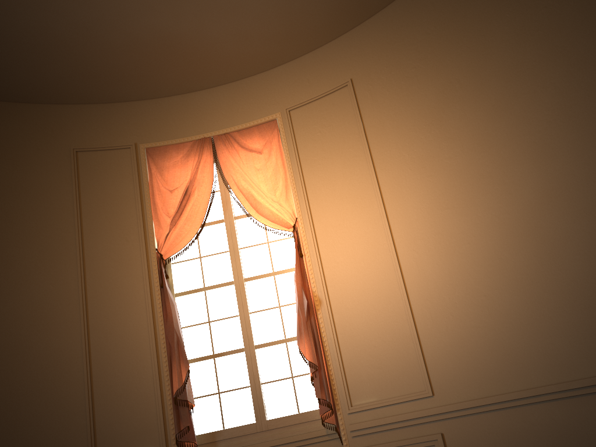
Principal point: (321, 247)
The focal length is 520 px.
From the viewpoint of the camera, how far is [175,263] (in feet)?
15.9

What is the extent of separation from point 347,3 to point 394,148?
1.34 metres

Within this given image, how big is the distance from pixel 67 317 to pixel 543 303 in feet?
12.1

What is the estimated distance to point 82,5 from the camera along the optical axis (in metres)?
3.92

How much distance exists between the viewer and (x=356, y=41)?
15.5 ft

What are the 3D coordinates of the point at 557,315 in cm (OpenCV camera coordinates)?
(154, 45, 337)

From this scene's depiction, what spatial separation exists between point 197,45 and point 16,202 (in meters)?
2.08

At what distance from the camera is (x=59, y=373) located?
4116 mm

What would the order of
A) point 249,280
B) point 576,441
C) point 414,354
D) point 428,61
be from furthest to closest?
point 249,280 → point 428,61 → point 414,354 → point 576,441

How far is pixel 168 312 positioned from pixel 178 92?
7.31 feet

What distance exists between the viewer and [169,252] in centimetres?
465

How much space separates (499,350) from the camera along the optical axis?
142 inches

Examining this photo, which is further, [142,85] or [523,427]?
[142,85]

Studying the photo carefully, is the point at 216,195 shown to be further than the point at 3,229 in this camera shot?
Yes

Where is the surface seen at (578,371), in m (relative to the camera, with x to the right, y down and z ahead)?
(1.62, 0.78, 3.25)

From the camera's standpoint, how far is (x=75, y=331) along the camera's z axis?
4263mm

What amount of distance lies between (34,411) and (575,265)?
4.05 meters

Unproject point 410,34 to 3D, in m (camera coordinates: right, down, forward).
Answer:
(0.75, -1.81, 4.38)

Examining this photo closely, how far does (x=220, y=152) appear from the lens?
4913 millimetres

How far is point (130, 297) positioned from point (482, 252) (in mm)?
2941

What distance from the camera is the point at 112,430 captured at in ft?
13.4

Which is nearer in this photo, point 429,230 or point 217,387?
point 429,230

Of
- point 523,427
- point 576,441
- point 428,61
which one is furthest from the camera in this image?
point 428,61
